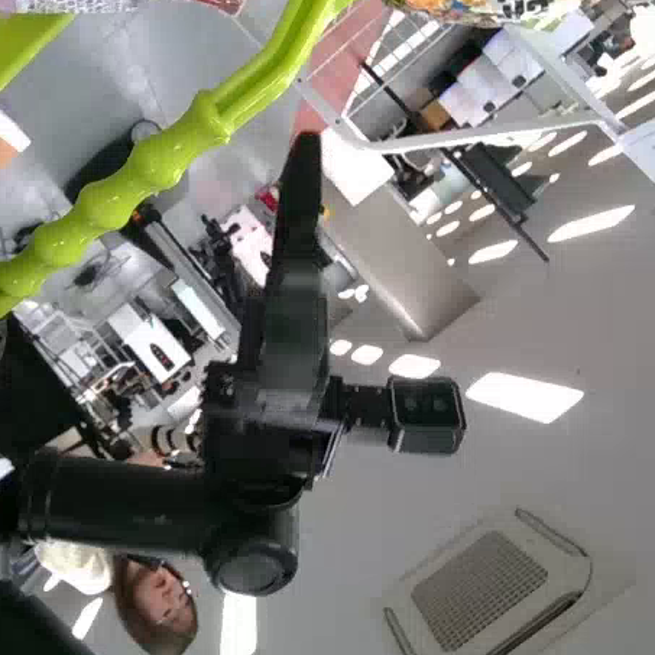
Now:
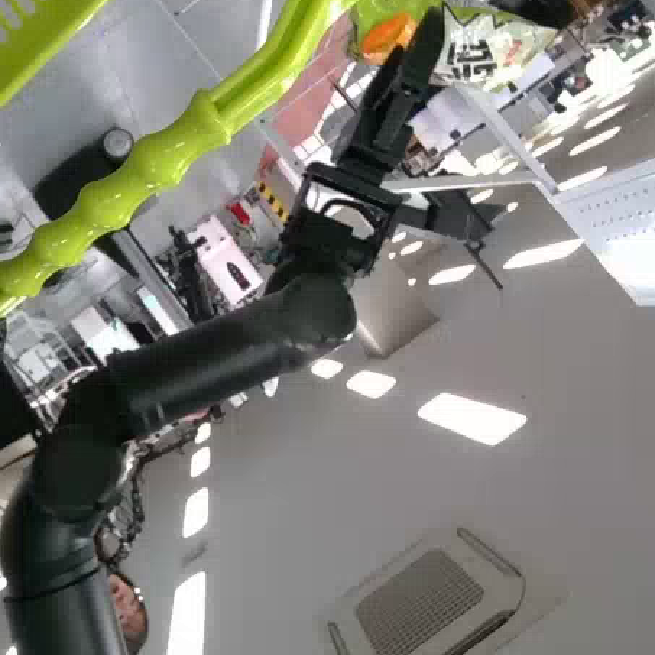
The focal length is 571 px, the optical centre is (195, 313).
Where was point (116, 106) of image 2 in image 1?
[142, 97]
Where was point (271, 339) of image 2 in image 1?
moved
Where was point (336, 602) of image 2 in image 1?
[392, 588]
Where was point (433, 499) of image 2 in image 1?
[486, 481]
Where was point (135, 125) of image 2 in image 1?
[161, 116]
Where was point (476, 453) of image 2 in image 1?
[531, 432]
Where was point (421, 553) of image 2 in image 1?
[478, 535]
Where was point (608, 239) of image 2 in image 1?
out of view
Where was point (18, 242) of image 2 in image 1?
hidden
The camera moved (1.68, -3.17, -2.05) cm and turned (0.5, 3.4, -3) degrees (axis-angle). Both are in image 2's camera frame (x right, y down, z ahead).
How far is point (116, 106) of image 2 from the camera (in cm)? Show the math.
Match in image 1: (142, 97)
Lens distortion: small
Corrected for the turn = (142, 97) rotated by (-0.5, -3.4, 3) degrees = (119, 98)
Shift in y = 98 - 106 = -8 px, too small to triangulate
Depth by eye: about 277.1 cm
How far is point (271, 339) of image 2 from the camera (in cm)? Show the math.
Match in image 1: it moved, so can't triangulate
Depth by eye: about 50.1 cm
